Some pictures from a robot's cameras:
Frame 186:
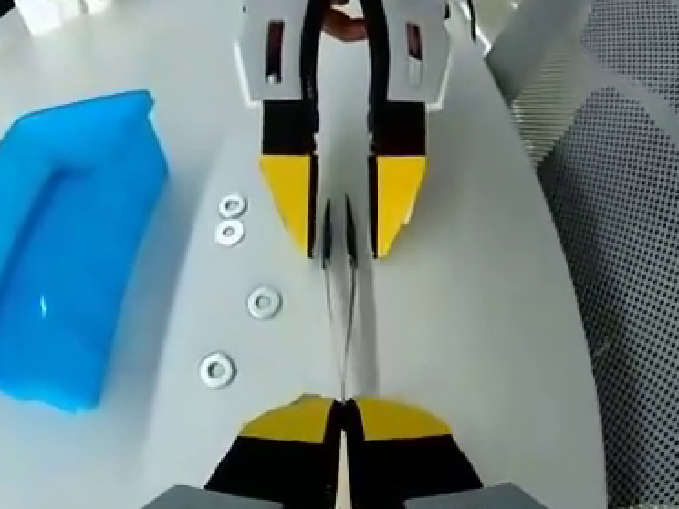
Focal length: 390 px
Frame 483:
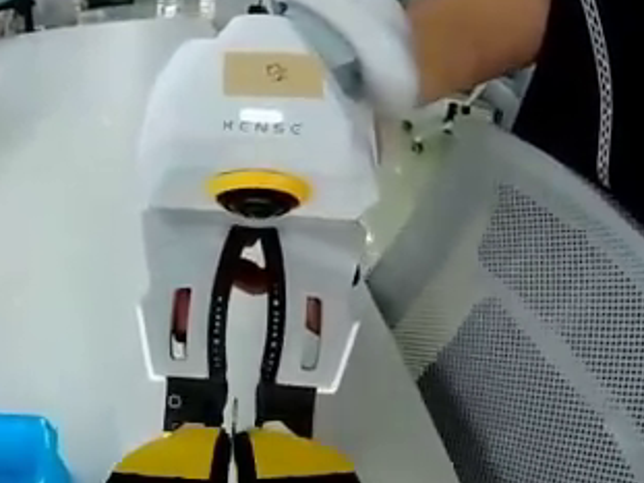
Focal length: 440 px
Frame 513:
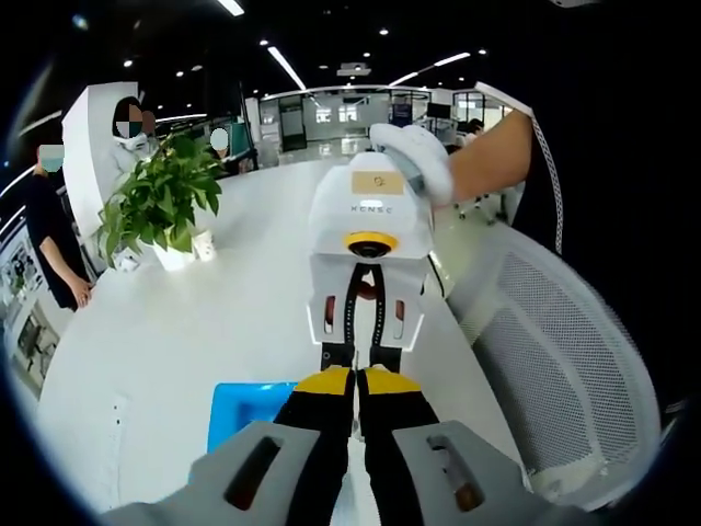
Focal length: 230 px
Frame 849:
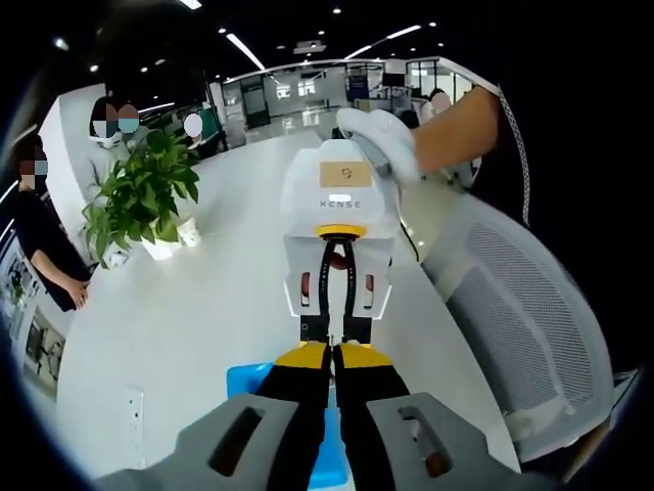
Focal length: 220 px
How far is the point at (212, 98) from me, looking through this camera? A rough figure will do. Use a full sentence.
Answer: The depth of the point at (212, 98) is 1153 millimeters.
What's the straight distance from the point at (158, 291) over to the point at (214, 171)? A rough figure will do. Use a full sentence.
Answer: As the crow flies, the point at (158, 291) to the point at (214, 171) is 853 millimeters.
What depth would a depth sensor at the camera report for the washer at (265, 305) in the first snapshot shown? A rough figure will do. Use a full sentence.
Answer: Measured from the camera, the washer at (265, 305) in the first snapshot shown is 170 millimeters away.
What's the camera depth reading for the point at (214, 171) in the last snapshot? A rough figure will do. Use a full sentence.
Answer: Relative to the camera, the point at (214, 171) in the last snapshot sits at a depth of 1026 millimeters.
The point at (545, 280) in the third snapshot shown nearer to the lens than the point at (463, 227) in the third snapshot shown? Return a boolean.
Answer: true
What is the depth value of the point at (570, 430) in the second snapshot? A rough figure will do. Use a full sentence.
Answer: The camera is separated from the point at (570, 430) in the second snapshot by 218 millimeters.
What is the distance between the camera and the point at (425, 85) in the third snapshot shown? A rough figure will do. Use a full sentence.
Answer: The distance from the camera to the point at (425, 85) in the third snapshot shown is 4266 millimeters.
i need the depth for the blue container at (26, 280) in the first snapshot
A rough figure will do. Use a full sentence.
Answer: The blue container at (26, 280) in the first snapshot sits 173 millimeters from the camera.
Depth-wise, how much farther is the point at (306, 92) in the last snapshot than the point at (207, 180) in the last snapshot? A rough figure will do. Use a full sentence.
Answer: Relative to the camera, the point at (306, 92) in the last snapshot is deeper than the point at (207, 180) in the last snapshot by 3428 millimeters.
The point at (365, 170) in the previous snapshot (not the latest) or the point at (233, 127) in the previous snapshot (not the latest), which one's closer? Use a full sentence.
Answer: Looking at the point at (233, 127) in the previous snapshot (not the latest) and the point at (365, 170) in the previous snapshot (not the latest), what sits nearer the lens is the point at (365, 170) in the previous snapshot (not the latest).
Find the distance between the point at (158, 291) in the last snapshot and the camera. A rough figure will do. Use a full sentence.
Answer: The range from the camera to the point at (158, 291) in the last snapshot is 396 millimeters.
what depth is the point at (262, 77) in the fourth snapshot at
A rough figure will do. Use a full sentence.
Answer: The camera sees the point at (262, 77) in the fourth snapshot at a depth of 3917 millimeters.
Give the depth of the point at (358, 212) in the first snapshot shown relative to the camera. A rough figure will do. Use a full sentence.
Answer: The distance between the lens and the point at (358, 212) in the first snapshot shown is 196 millimeters.
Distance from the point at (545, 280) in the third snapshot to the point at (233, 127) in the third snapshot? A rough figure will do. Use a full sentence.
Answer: distance from the point at (233, 127) in the third snapshot to the point at (545, 280) in the third snapshot is roughly 1714 millimeters
